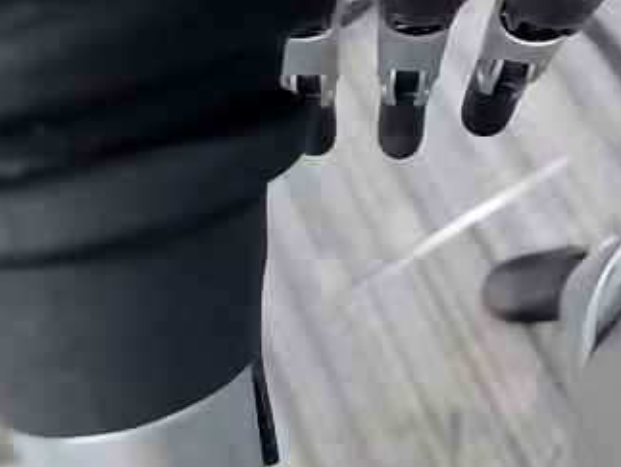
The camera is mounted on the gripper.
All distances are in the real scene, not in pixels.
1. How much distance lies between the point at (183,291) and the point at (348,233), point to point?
Looks like 62.9 centimeters.
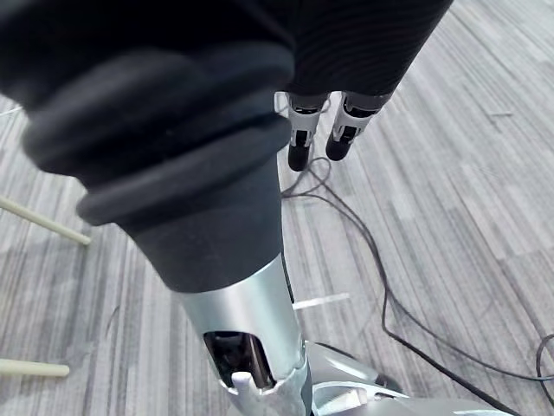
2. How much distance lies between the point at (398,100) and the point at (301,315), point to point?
Looks like 71.6 centimeters.
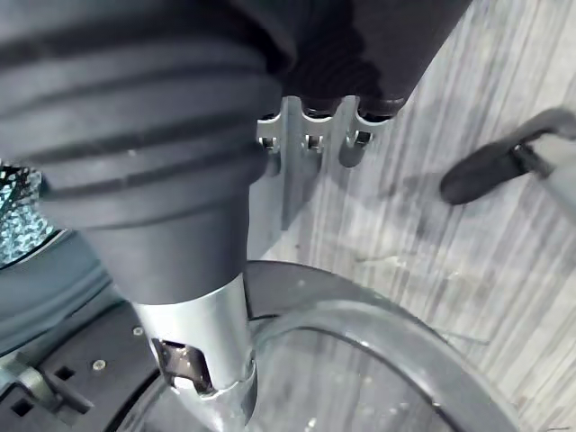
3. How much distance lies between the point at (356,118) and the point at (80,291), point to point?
Looks like 24.2 centimeters.
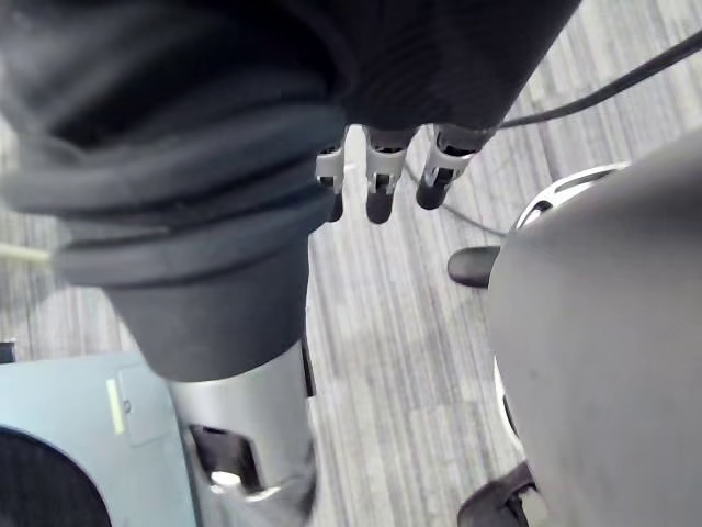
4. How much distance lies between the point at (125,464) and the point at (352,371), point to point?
Looks like 41.3 centimeters.
